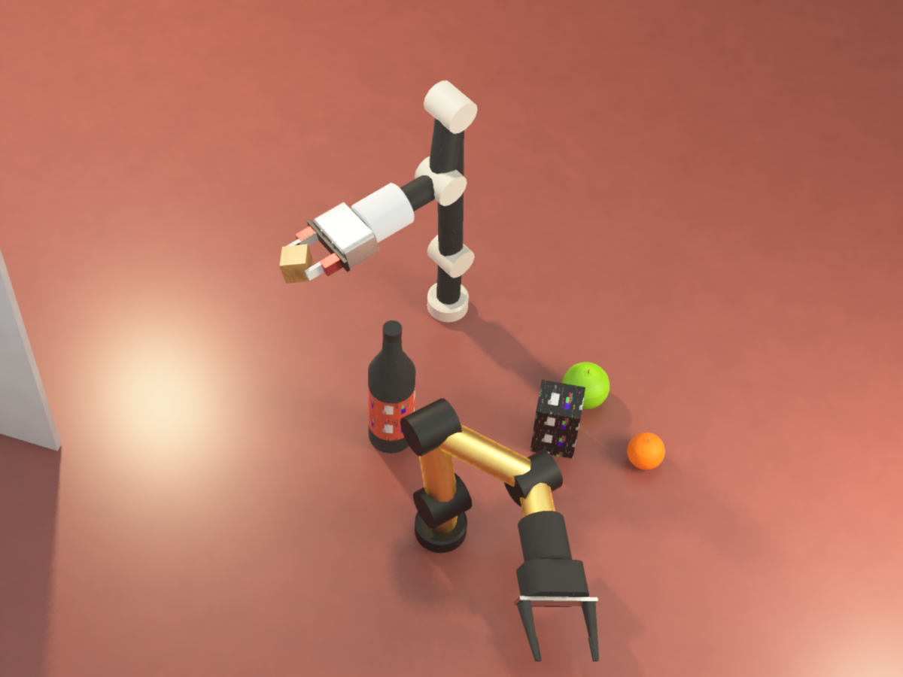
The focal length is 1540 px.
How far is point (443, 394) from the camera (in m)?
2.64
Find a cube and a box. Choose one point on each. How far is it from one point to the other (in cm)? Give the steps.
Cube: pixel (296, 262), depth ≈ 229.4 cm
Box: pixel (557, 418), depth ≈ 248.5 cm
Offset in the image plane ≈ 47.1 cm
Depth offset = 248.5 − 229.4 = 19.1 cm
Total distance = √(offset in the image plane² + depth offset²) = √(47.1² + 19.1²) = 50.8 cm
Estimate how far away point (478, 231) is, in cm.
286.0
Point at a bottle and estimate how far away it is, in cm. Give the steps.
Position in the image: (390, 391)
Edge pixels: (368, 387), (415, 387)
Size in pixels = 415 − 368 = 47 px
Physical size ≈ 7.4 cm
Depth = focal length × physical size / size in pixels = 1540 × 7.4 / 47 = 242.5 cm
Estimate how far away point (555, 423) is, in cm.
249.9
